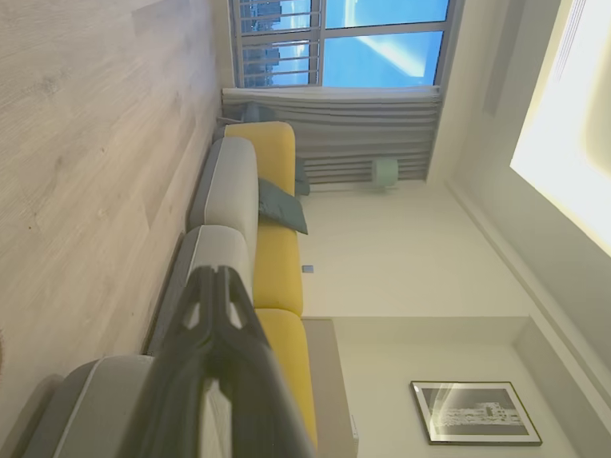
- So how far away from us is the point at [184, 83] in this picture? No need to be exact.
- About 2.2 m.
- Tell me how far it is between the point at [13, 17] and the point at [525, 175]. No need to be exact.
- About 3.5 m.
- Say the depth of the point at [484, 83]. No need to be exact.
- About 3.8 m.
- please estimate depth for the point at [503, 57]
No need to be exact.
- About 3.6 m.
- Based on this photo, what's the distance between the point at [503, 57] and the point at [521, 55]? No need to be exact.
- About 0.2 m.
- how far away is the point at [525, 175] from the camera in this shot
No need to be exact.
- About 3.3 m.
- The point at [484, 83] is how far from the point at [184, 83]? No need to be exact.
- About 2.8 m.
